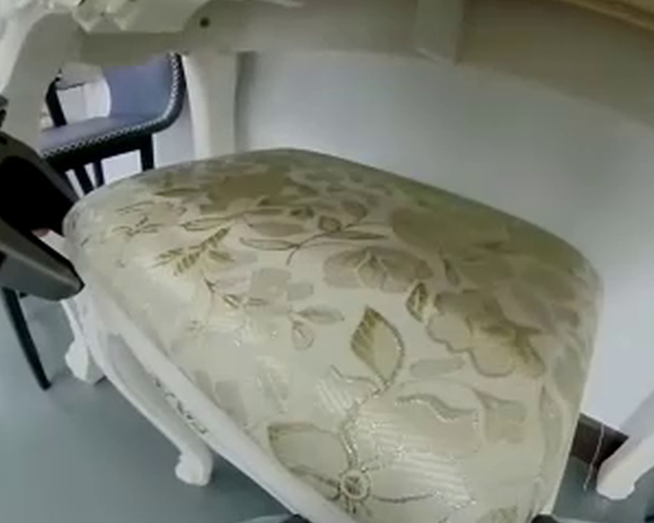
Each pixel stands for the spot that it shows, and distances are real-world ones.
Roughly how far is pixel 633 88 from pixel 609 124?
0.175 ft

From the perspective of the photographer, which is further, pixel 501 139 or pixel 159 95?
pixel 159 95

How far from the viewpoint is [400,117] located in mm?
514

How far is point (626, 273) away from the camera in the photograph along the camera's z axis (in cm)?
34.3

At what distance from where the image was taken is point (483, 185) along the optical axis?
462 millimetres

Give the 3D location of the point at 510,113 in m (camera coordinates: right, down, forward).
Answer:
(0.231, -0.214, 0.406)

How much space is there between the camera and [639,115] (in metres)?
0.289

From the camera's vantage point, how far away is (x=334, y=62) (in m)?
0.547

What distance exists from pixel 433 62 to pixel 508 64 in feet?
0.346

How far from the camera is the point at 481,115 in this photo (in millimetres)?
433

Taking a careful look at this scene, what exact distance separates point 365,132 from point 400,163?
81mm

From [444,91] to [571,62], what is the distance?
17.6cm

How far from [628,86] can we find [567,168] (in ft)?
0.428

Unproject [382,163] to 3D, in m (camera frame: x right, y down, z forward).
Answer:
(0.087, -0.163, 0.558)

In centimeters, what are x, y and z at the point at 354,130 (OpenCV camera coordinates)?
(3.9, -22.1, 57.4)

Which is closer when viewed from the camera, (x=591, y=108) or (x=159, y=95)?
(x=591, y=108)

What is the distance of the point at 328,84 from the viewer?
0.572 metres

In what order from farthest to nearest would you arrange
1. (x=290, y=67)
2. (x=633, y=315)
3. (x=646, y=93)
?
(x=290, y=67), (x=633, y=315), (x=646, y=93)

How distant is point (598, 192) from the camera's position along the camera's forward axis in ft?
1.172

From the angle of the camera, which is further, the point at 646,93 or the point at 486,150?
the point at 486,150

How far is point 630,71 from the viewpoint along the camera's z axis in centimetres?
27.5

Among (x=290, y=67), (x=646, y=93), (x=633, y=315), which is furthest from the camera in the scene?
(x=290, y=67)

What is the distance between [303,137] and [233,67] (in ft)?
0.675
